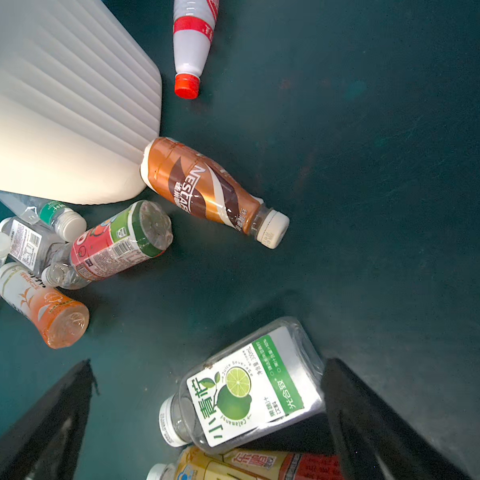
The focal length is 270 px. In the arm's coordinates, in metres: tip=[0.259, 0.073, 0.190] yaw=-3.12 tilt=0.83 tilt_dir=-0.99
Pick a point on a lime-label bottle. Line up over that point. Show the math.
Lime-label bottle: pixel (249, 389)
Going straight down, the gripper lands at: (291, 322)
Offset right in the image ≈ -0.036 m
Offset up in the image ≈ -0.050 m
Image right, in the arm's axes = (cos(yaw), sin(yaw)) = (cos(-3.12), sin(-3.12)) = (-1.000, -0.022)
Image up, in the arm's axes = (-sin(yaw), cos(yaw)) = (0.022, -1.000)
Move = offset right * image right + offset up * image up = -0.036 * (-1.000, -0.022) + (-0.050) * (0.022, -1.000) = (0.035, 0.051) m
Goal = tip + move = (0.259, 0.073) + (0.035, 0.051) = (0.294, 0.124) m
Distance to move = sqrt(0.035^2 + 0.051^2) = 0.062 m
Already lined up (within 0.02 m)? 0.062 >= 0.02, so no
